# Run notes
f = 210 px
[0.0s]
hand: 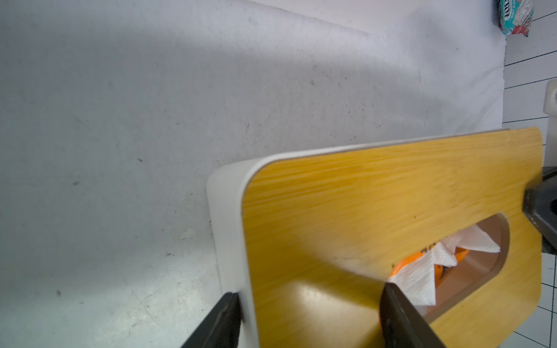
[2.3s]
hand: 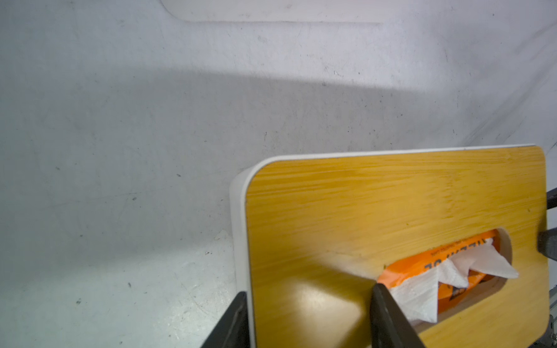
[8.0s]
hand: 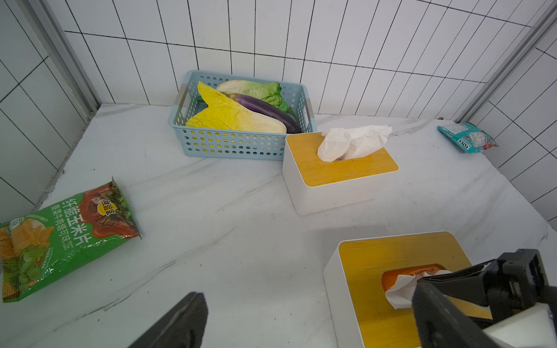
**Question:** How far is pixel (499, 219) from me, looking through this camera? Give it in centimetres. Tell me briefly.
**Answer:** Around 47.7 centimetres.

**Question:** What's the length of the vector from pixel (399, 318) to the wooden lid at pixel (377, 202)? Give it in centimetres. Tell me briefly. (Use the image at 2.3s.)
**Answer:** Roughly 3.9 centimetres.

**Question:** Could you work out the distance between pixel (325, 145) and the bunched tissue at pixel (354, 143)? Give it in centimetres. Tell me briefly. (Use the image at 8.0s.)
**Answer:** The distance is about 5.0 centimetres.

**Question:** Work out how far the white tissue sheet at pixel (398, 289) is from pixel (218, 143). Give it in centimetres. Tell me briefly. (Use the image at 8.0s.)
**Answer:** Best guess: 39.2 centimetres.

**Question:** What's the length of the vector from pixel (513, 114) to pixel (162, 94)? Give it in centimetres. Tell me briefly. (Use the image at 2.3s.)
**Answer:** Roughly 45.7 centimetres in a straight line.

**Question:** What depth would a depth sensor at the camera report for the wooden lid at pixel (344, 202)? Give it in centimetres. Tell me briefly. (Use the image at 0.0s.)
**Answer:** It's roughly 7.4 centimetres from the lens.

